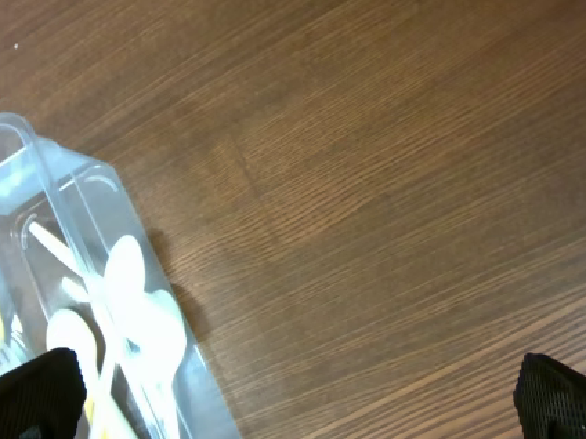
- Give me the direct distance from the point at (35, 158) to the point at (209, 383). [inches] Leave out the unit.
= 7.7
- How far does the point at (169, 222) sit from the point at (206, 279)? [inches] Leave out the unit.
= 2.1
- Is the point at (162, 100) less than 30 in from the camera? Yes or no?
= yes
